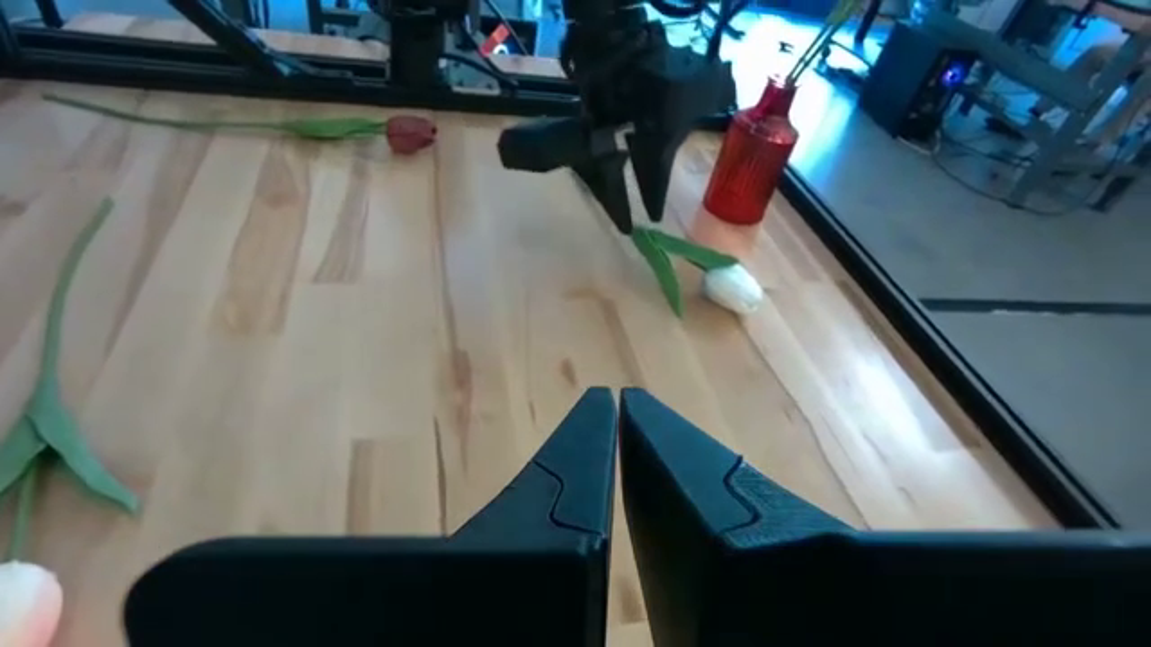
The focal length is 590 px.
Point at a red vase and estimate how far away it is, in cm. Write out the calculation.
Position in the image: (761, 137)
Edge pixels: (728, 219), (782, 84)
Size in pixels = √((782 − 728)² + (219 − 84)²) = 145 px
Real size ≈ 12.1 cm
Depth = focal length × real size ÷ size in pixels = 590 × 12.1 ÷ 145 = 49.2 cm
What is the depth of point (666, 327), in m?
0.417
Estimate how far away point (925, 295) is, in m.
2.053
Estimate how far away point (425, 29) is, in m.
0.564
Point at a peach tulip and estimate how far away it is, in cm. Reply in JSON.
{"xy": [29, 586], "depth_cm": 21.5}
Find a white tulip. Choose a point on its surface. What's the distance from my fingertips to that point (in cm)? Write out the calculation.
Where the fingertips would meet: at (628, 417), depth ≈ 10.9 cm
White tulip: at (732, 288), depth ≈ 42.8 cm
Forward = object depth − fingertip depth = 42.8 − 10.9 = 31.9 cm
Right of the fingertips ≈ 10.7 cm
Down from the fingertips ≈ -4.0 cm
Straight-line distance = √(forward² + right² + down²) = √(31.9² + 10.7² + (-4.0)²) = 33.9 cm
